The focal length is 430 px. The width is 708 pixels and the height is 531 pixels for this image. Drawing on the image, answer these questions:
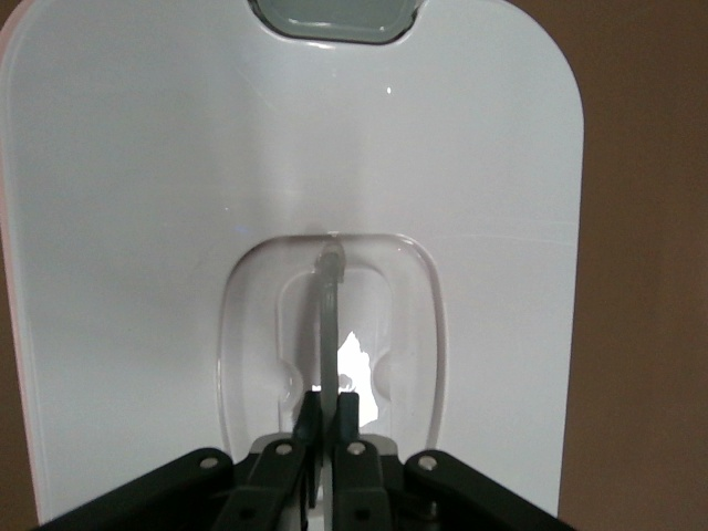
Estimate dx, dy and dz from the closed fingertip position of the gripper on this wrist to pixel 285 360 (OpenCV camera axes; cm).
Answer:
(-2.0, -2.4, 1.8)

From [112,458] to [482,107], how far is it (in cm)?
21.9

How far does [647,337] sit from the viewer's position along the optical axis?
16.49 inches

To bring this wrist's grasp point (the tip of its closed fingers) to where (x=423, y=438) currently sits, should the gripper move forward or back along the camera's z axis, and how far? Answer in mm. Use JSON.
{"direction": "forward", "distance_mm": 44}

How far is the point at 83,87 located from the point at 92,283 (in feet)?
0.23

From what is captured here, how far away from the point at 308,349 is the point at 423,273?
0.06 metres

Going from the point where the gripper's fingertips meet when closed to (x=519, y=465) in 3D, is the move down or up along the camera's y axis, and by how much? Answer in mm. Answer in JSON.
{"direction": "down", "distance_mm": 39}

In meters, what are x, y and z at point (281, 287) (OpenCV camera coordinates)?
(-0.032, 0.007, 0.180)

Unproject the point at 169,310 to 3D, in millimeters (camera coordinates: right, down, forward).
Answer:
(-76, 16, 174)

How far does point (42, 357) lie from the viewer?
0.543 feet

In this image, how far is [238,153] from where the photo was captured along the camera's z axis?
170 millimetres

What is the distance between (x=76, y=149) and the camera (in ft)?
0.51

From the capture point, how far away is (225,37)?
15.9 centimetres

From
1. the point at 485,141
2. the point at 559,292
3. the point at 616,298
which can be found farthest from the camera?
the point at 616,298

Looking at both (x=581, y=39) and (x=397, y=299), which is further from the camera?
(x=581, y=39)

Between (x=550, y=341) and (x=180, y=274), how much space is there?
0.18m

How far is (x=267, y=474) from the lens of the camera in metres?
0.11

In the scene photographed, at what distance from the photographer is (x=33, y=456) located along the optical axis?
17.3 cm

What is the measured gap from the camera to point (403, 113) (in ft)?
0.59

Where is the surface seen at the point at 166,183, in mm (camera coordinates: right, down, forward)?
(-74, -34, 166)

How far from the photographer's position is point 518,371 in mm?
212

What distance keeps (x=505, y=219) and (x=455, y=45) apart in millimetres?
79

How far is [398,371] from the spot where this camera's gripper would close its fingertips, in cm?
4.7

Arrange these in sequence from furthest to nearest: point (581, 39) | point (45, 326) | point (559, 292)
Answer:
point (581, 39), point (559, 292), point (45, 326)

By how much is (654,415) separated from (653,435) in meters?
0.02

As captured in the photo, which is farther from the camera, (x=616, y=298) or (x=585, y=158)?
(x=616, y=298)

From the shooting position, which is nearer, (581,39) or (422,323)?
(422,323)
